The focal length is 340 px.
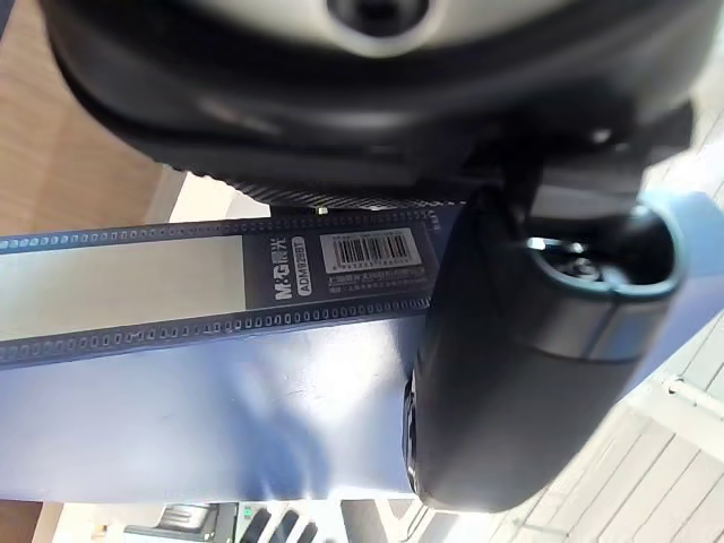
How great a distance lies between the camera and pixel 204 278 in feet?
0.27

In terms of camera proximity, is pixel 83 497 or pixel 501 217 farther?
pixel 83 497

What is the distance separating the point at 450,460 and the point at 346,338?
0.04 m

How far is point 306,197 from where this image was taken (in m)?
0.07

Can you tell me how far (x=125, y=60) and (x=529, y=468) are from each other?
9.5 cm

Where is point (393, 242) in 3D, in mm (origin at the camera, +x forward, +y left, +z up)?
(90, -5, 12)

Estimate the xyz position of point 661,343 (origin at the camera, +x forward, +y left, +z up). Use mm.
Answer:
(97, -83, -16)

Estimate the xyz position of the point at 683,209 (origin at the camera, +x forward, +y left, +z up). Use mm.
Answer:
(89, -82, 21)

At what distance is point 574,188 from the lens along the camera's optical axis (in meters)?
0.04

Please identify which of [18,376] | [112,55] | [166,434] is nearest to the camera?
[112,55]

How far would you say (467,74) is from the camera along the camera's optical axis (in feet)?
0.14

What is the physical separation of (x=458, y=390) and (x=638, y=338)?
29 mm

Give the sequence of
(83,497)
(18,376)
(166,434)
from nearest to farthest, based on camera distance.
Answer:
(18,376)
(166,434)
(83,497)

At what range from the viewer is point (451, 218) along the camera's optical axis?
91mm

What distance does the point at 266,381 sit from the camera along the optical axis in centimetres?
9.1

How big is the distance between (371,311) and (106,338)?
5.8 centimetres

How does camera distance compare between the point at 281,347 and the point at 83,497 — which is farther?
the point at 83,497

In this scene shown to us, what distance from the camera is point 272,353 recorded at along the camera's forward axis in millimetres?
81

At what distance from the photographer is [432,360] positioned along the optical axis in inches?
2.60

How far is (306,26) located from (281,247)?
54 mm

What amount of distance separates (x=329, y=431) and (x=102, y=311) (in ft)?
0.25

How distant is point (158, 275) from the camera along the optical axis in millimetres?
80

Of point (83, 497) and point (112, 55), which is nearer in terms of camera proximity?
point (112, 55)
